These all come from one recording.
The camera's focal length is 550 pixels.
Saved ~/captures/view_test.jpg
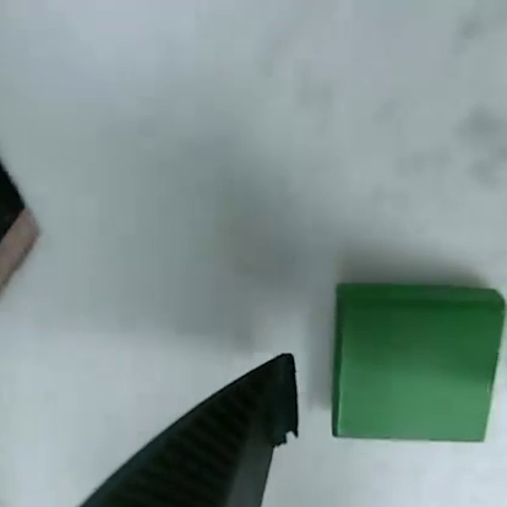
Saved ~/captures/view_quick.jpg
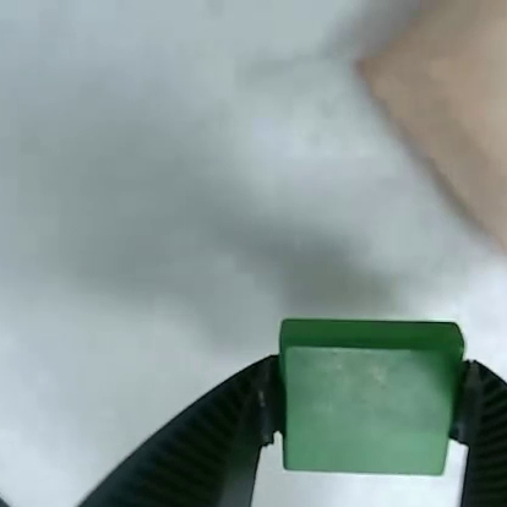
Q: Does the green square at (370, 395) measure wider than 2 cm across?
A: yes
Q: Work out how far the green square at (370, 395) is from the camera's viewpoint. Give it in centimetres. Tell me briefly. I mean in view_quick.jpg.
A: 11.7 cm.
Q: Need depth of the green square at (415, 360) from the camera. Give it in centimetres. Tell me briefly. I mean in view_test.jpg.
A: Around 11.8 cm.
